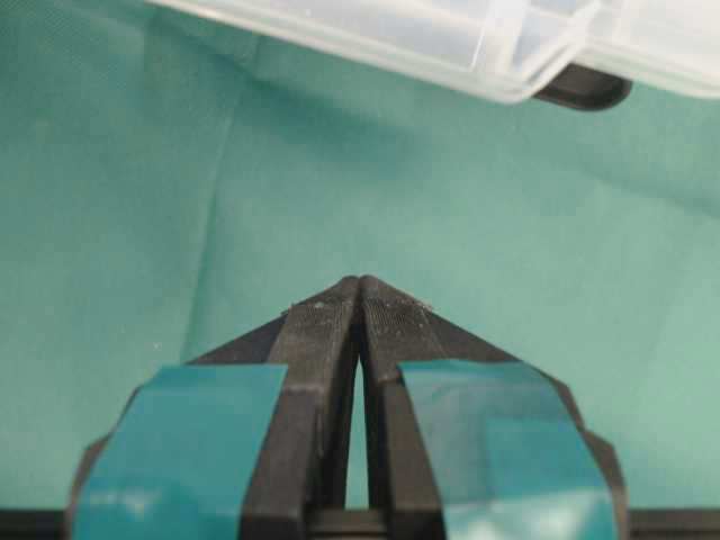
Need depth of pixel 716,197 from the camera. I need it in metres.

0.299

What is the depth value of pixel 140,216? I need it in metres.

0.314

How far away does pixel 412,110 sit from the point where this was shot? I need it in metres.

0.298

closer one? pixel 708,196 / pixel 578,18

pixel 578,18

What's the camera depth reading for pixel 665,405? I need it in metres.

0.321

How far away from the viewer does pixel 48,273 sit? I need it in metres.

0.321

